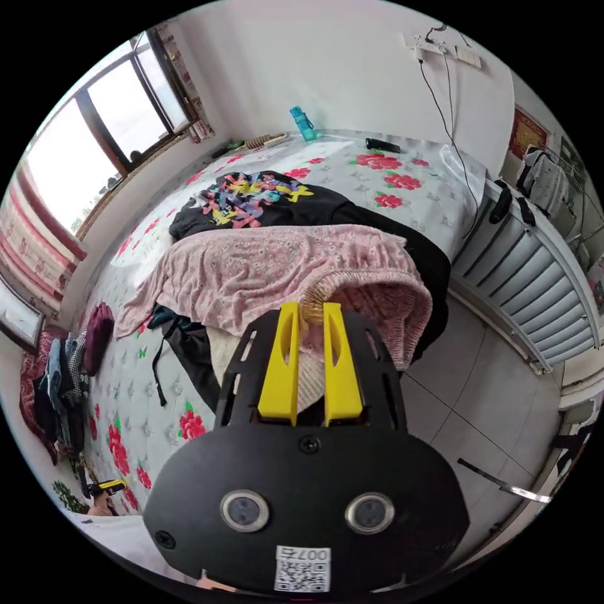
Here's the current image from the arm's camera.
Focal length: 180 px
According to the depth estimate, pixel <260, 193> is 44.4 cm from the camera.
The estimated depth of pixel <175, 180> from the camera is 108.9 cm.
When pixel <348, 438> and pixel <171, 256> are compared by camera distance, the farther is pixel <171, 256>.
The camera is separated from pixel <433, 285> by 28.0 cm.
